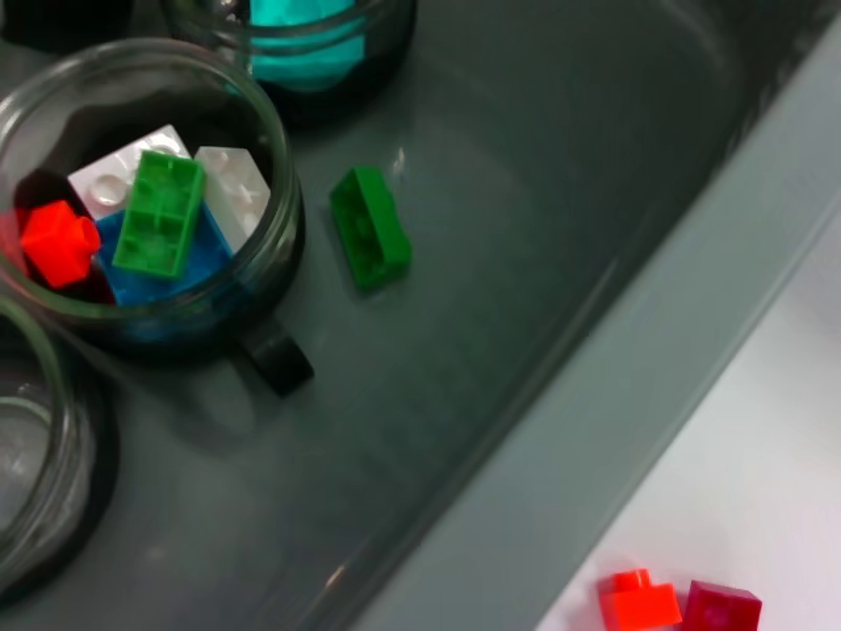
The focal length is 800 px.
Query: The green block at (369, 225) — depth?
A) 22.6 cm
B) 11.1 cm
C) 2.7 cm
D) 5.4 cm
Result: A
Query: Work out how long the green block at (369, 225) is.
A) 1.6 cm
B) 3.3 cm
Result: B
